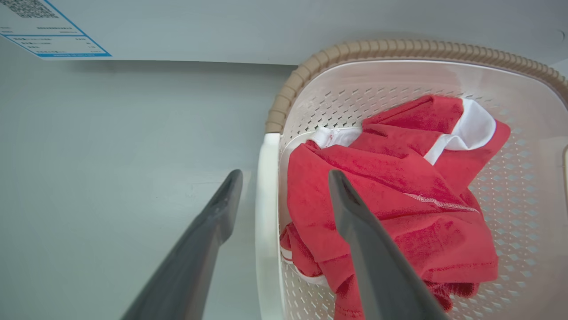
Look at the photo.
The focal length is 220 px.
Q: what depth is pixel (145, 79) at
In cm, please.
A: 24.6 centimeters.
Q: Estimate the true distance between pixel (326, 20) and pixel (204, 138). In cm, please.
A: 17.6 centimeters.
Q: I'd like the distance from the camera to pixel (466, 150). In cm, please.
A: 20.5 centimeters.
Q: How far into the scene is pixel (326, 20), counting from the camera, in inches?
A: 6.3 inches.
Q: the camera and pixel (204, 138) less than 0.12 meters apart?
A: No.
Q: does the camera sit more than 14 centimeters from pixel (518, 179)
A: Yes.
